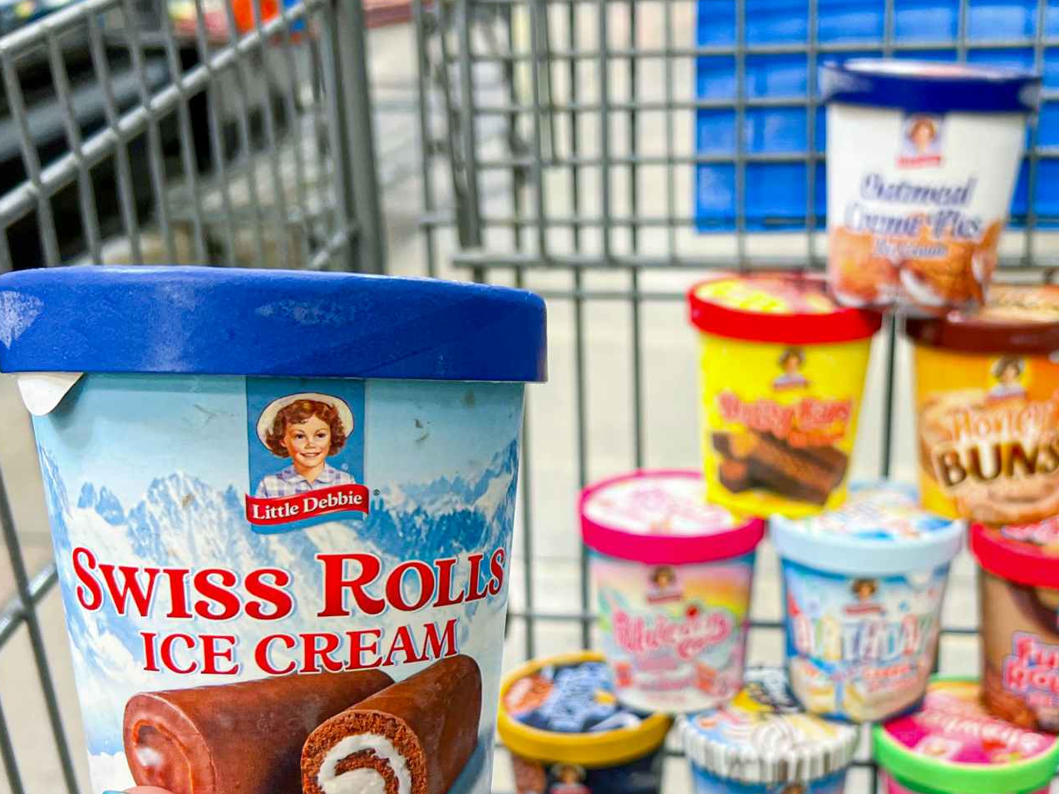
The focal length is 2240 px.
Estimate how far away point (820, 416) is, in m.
1.11
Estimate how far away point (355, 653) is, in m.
0.76
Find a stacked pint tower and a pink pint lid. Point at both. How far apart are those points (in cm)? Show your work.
Stacked pint tower: pixel (891, 573), depth ≈ 110.5 cm
Pink pint lid: pixel (662, 520), depth ≈ 114.1 cm
Offset in the image plane ≈ 11.7 cm
Depth offset = 114.1 − 110.5 = 3.6 cm
Straight-line distance = √(offset in the image plane² + depth offset²) = √(11.7² + 3.6²) = 12.2 cm
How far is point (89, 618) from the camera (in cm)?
75.5
